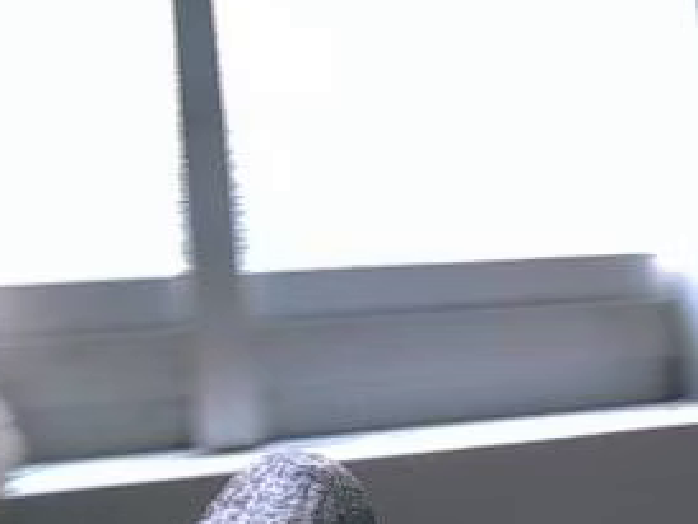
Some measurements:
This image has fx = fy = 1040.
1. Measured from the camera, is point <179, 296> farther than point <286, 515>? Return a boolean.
true
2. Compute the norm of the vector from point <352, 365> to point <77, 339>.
91mm
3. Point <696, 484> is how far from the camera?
311mm
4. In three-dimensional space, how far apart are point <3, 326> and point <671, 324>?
230mm
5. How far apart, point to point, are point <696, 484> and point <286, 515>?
260mm
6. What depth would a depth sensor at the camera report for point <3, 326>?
336mm
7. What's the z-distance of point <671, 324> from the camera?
386mm
